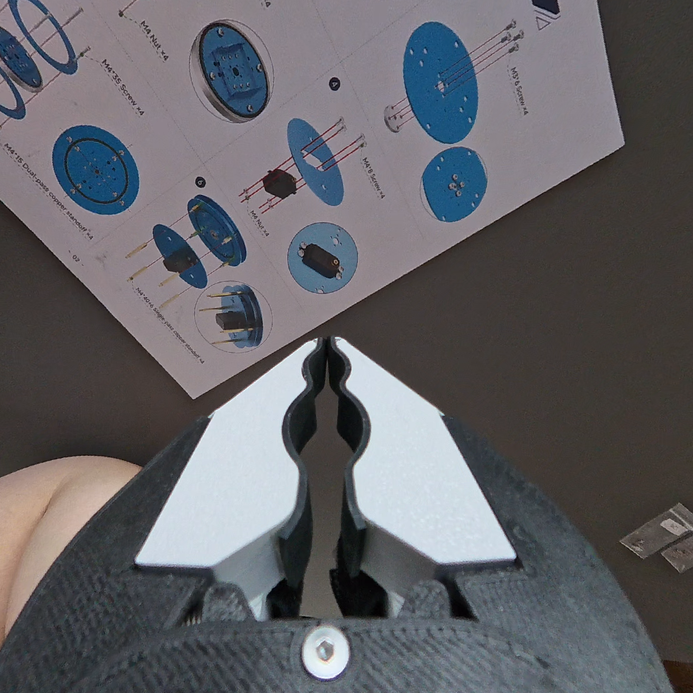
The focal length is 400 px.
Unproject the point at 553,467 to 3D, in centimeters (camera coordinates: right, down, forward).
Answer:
(16.6, 10.0, 32.0)

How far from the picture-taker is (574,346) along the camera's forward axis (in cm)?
27.2

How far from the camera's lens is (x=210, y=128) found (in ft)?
0.650

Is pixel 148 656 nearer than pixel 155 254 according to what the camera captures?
Yes

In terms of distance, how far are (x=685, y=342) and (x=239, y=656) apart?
338 millimetres

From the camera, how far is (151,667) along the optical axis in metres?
0.045

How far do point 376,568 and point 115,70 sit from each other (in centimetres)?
22.8

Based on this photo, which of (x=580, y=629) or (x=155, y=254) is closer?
(x=580, y=629)

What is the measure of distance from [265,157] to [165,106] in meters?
0.049

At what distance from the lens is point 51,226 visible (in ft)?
0.682

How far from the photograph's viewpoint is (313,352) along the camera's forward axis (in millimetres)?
123

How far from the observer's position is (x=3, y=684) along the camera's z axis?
0.150 feet

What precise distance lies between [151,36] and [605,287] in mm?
275

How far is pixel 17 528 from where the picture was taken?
0.681 ft

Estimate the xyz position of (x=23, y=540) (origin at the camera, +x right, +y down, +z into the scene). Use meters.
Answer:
(-0.180, 0.109, 0.206)

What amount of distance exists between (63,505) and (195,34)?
0.250m

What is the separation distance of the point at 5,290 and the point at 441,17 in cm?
26.2

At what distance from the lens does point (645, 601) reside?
0.415 metres

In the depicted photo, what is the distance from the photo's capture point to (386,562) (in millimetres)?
67

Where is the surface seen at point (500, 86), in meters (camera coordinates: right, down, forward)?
(0.073, -0.123, 0.205)
